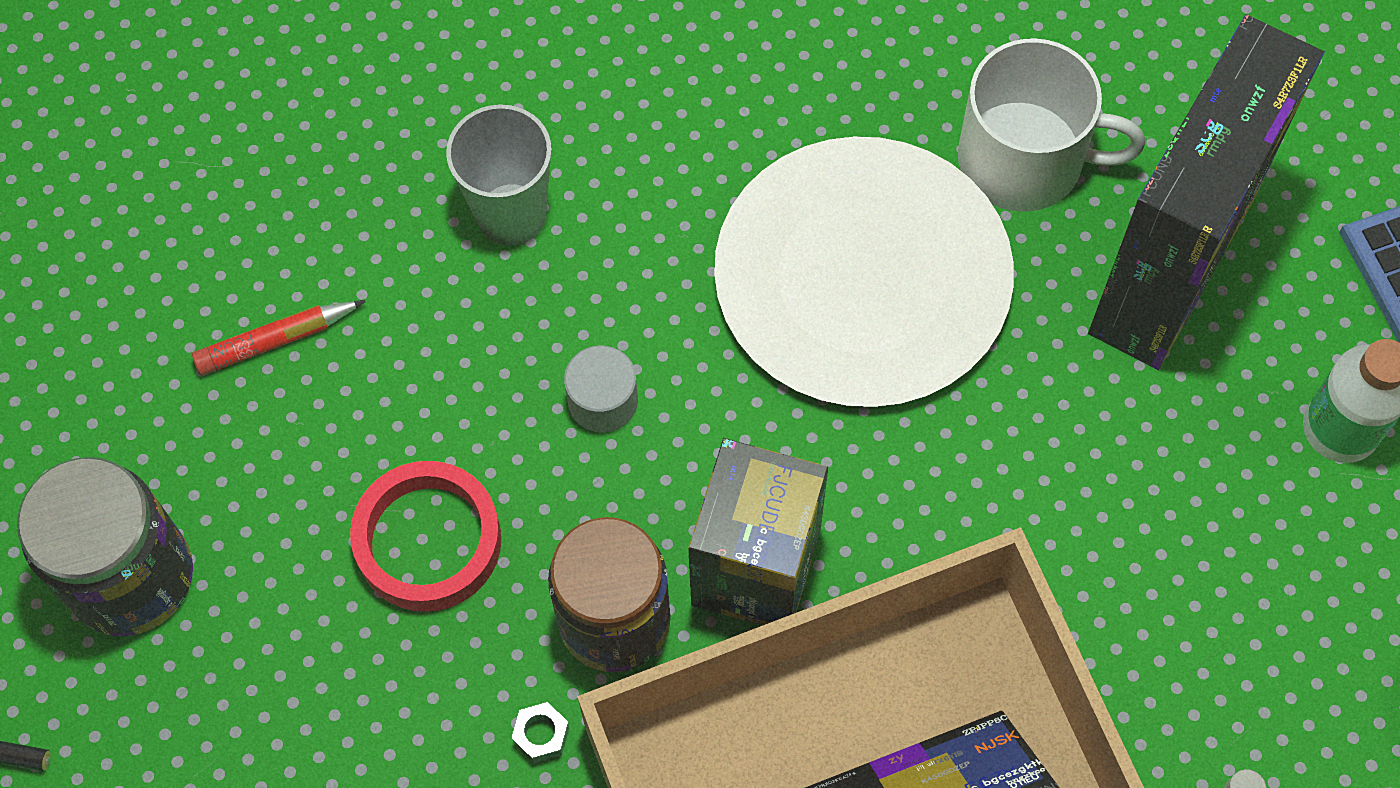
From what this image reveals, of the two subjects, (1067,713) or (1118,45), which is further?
(1118,45)

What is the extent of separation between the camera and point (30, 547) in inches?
52.83

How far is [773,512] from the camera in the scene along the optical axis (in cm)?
134.5

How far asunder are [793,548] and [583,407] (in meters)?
0.203

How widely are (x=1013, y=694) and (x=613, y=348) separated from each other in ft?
1.149

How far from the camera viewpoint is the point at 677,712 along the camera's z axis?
1418 millimetres

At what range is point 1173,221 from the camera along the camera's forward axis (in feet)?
4.373

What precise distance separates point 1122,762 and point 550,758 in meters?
0.362

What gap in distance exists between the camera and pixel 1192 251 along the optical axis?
4.431 ft

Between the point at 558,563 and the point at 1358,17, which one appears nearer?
the point at 558,563

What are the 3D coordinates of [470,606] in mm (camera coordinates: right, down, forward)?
(-152, 141, 1450)

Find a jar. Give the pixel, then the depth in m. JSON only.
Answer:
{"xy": [610, 594], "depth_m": 1.338}

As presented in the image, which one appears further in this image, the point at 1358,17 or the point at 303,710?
the point at 1358,17

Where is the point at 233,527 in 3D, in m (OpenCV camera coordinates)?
(-0.314, 0.090, 1.474)

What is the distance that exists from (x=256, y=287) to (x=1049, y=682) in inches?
24.10

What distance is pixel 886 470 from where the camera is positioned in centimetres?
148.4

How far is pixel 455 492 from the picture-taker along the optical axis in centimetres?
147.8

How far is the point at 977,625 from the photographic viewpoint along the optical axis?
1.438 m
